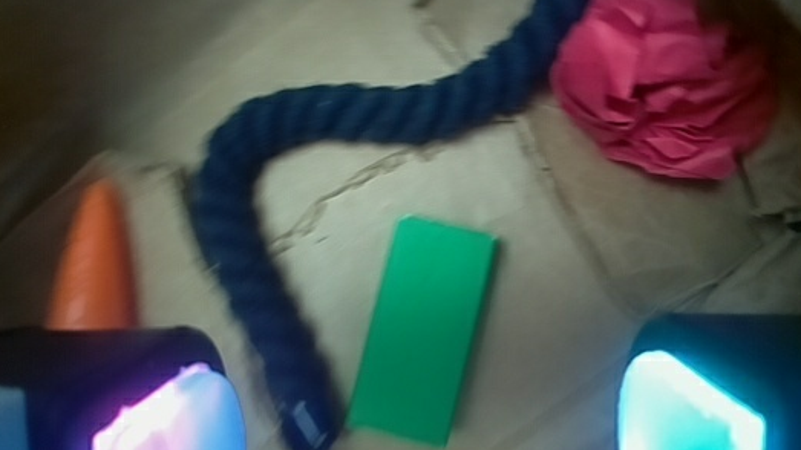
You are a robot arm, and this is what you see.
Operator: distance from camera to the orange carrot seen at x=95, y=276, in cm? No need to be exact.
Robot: 16 cm
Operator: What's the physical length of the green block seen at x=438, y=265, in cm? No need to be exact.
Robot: 6 cm
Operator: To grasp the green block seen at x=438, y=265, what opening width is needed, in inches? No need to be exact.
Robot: 1 in
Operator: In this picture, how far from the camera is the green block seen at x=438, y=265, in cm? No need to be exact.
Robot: 14 cm
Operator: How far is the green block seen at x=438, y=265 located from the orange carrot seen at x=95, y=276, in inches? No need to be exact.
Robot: 4 in
